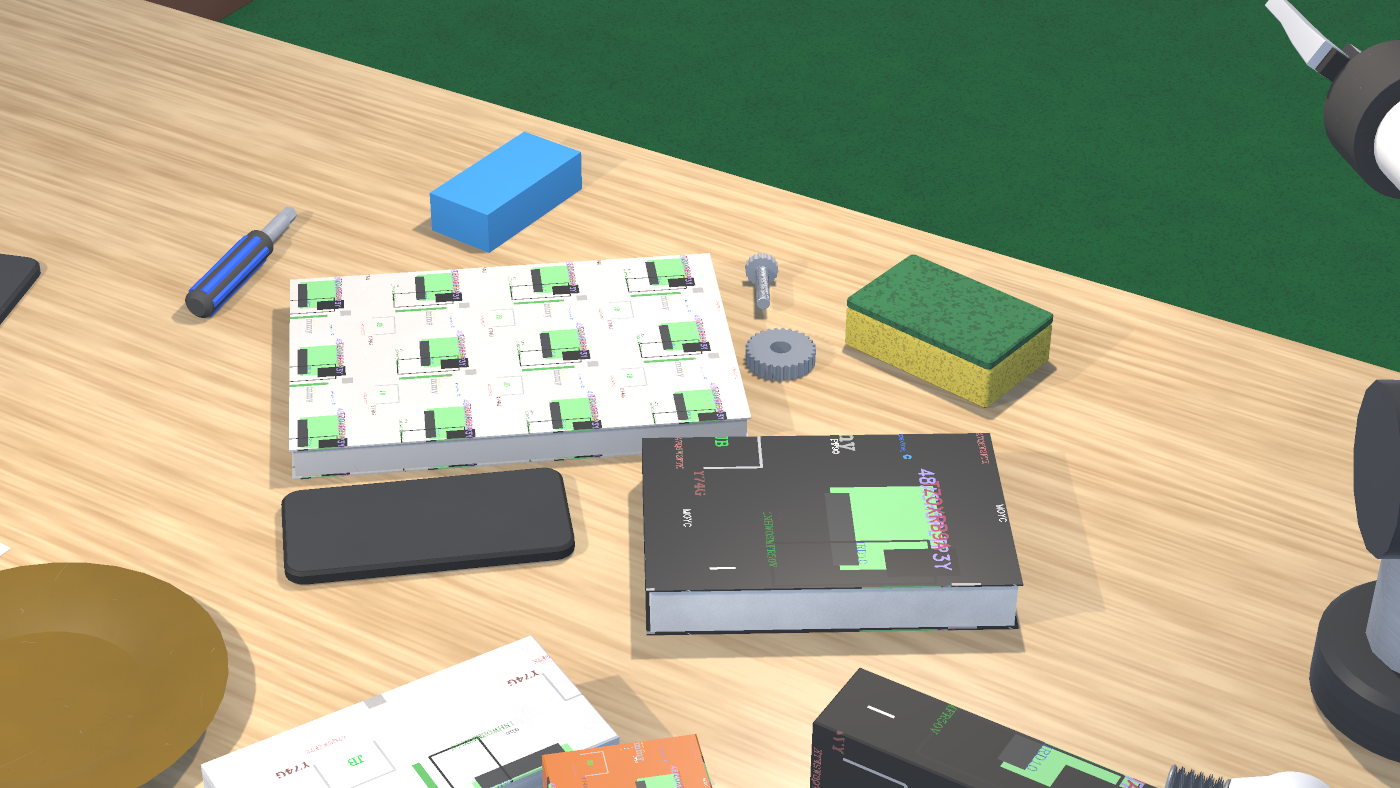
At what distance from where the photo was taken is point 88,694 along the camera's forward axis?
115.0 cm

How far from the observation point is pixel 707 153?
3296mm

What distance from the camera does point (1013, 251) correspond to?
3.101 m

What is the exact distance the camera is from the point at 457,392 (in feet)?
4.342

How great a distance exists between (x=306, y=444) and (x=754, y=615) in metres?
0.261

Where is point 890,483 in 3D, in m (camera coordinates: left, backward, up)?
(-0.096, -1.246, -0.045)

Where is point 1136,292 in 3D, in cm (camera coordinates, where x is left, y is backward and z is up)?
(-53.3, -302.6, 12.4)

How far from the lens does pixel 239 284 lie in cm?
143.2

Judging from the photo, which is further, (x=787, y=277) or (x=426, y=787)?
(x=787, y=277)

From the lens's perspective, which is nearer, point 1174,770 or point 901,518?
point 1174,770

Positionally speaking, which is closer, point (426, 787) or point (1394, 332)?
point (426, 787)

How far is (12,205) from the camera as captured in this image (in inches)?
59.62

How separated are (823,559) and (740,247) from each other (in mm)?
332

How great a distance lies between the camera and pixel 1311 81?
347.4cm

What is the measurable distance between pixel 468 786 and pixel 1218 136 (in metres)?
2.478

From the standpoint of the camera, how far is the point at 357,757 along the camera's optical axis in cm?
106.9

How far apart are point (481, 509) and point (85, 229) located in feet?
1.256
